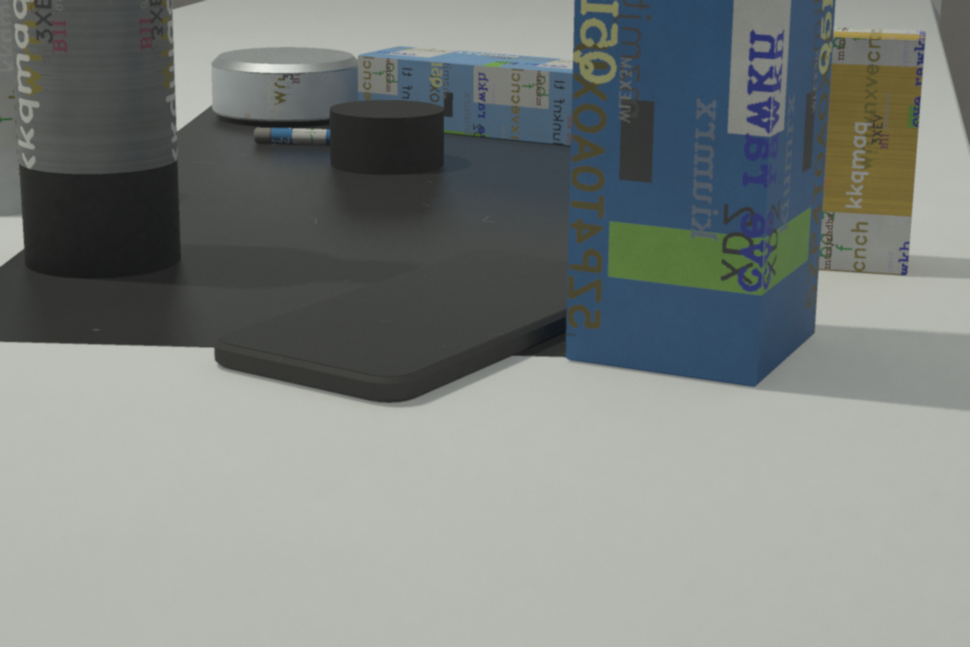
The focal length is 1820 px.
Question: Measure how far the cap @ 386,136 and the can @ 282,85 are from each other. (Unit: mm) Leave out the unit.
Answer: 145

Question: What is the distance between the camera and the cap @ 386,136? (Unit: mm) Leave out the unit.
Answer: 879

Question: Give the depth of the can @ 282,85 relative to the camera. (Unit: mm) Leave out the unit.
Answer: 1003

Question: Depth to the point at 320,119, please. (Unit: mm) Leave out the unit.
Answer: 1014

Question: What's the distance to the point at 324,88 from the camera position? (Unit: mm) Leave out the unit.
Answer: 1011

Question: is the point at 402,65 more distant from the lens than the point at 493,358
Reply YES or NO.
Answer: YES

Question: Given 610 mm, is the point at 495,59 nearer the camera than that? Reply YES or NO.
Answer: NO

